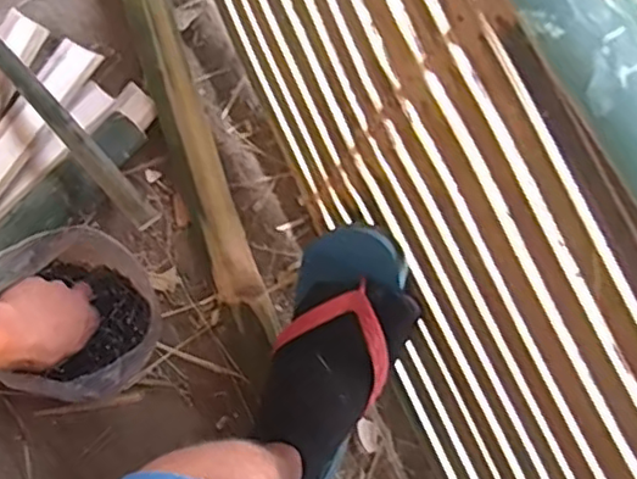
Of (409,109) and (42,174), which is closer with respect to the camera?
(409,109)

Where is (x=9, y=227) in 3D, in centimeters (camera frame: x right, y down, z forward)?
(-31.1, -1.6, 67.6)

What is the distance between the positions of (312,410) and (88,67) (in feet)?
1.525

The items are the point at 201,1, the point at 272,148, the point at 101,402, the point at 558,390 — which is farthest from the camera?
the point at 201,1

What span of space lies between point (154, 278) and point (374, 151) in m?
0.255

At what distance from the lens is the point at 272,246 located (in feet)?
2.497

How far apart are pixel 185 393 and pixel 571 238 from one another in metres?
0.384

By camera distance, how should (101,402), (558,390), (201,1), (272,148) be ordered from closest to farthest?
1. (558,390)
2. (101,402)
3. (272,148)
4. (201,1)

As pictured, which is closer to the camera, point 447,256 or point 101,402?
point 447,256

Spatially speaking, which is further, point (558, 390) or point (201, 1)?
point (201, 1)

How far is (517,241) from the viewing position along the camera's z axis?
540 millimetres

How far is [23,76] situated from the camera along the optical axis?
0.726 meters

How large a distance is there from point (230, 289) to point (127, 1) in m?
0.359

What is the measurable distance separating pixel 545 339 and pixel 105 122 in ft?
1.604

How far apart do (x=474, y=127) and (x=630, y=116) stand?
136 millimetres

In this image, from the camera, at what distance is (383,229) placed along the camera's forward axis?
64.9cm

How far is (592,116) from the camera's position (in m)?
0.425

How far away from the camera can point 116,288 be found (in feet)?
2.295

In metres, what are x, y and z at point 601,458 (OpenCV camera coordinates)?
(0.194, 0.157, 0.532)

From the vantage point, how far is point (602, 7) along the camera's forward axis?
438 mm

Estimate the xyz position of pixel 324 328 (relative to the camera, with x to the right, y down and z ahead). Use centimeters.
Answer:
(0.4, 8.0, 63.7)

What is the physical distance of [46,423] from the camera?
657mm

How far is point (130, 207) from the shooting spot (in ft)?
2.270
